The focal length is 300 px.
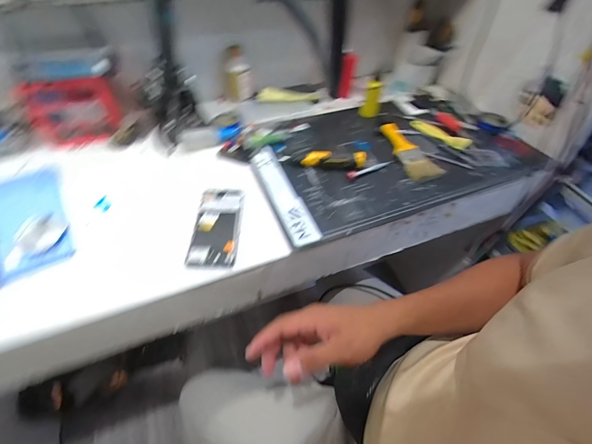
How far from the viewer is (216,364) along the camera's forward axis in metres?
1.039

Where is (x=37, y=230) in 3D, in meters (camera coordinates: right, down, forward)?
(-0.383, 0.012, 0.444)

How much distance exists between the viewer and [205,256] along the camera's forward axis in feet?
1.435

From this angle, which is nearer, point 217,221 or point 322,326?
point 322,326

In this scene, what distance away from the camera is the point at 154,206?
51.4 centimetres

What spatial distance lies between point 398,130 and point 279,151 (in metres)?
0.260

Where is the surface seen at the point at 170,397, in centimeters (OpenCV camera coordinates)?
(-40.7, 57.2, 97.3)

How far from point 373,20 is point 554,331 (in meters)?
0.820

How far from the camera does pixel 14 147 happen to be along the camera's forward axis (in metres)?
0.538

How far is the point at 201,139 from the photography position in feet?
1.944

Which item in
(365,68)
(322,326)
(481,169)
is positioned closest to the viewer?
(322,326)

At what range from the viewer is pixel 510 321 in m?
0.265

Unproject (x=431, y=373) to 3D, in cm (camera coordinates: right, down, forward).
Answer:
(16.0, 17.8, 35.2)

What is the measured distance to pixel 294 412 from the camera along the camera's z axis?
526 millimetres

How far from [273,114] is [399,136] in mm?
284

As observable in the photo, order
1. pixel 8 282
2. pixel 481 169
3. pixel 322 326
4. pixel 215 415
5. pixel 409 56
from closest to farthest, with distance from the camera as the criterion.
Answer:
1. pixel 322 326
2. pixel 8 282
3. pixel 215 415
4. pixel 481 169
5. pixel 409 56

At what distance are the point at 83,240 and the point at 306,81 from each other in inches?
23.64

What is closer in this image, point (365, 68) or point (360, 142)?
point (360, 142)

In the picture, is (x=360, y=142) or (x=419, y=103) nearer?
(x=360, y=142)

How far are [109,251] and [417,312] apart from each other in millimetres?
442

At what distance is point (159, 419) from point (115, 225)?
0.804 metres

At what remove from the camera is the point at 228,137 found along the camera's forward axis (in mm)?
603

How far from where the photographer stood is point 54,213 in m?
0.470
